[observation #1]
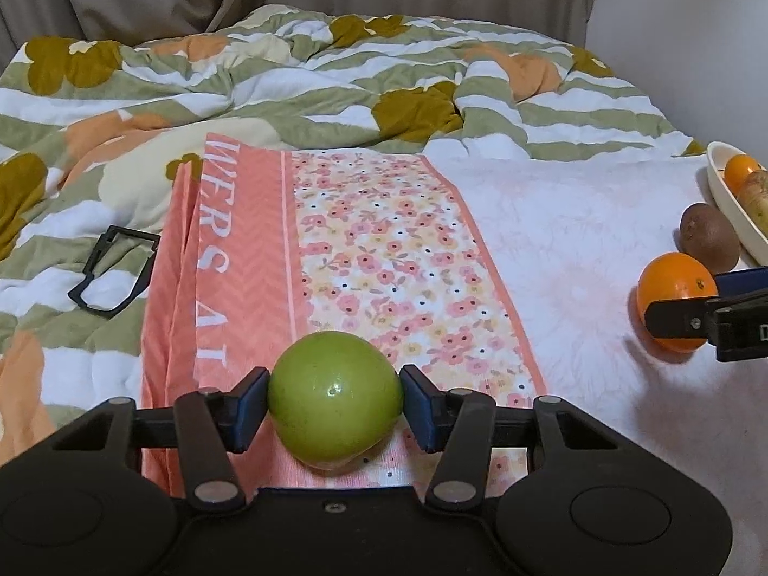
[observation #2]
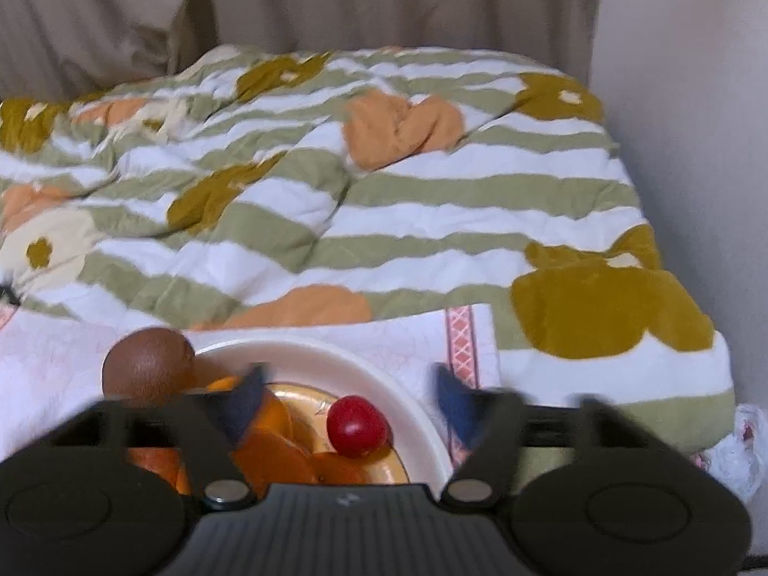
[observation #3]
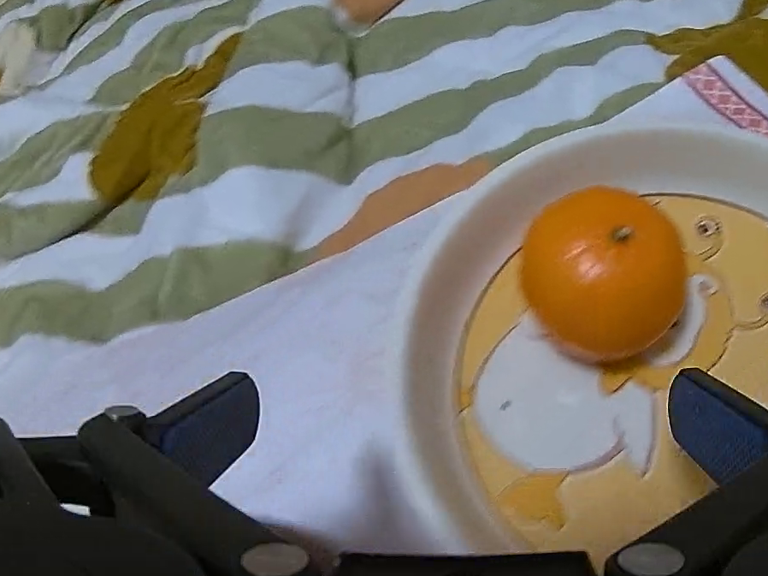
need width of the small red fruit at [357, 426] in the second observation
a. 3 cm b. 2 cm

a.

